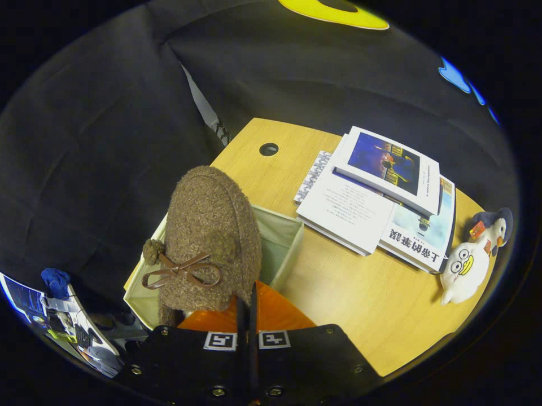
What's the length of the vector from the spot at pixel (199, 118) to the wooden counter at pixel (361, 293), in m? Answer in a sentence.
Taking depth into account, the spot at pixel (199, 118) and the wooden counter at pixel (361, 293) are 0.97 m apart.
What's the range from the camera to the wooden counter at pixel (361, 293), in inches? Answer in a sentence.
The distance between the lens and the wooden counter at pixel (361, 293) is 12 in.
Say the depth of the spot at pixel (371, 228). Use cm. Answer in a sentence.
The camera is separated from the spot at pixel (371, 228) by 29 cm.
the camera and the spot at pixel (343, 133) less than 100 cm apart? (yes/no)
Yes
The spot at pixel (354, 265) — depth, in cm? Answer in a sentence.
The z-distance from the camera to the spot at pixel (354, 265) is 32 cm.
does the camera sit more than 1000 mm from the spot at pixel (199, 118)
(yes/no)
No
